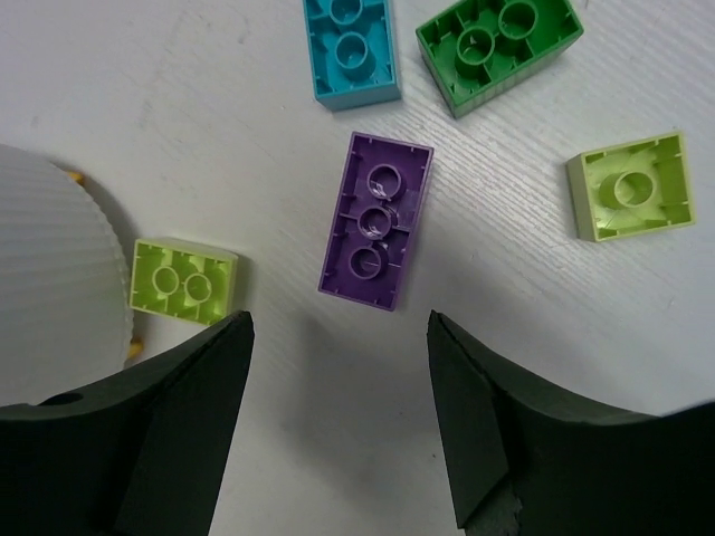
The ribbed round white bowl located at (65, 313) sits 7 inches from the camera.
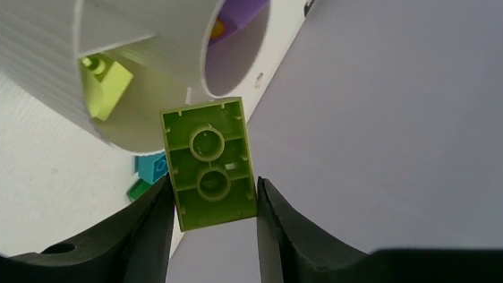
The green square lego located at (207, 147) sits 5 inches from the camera.
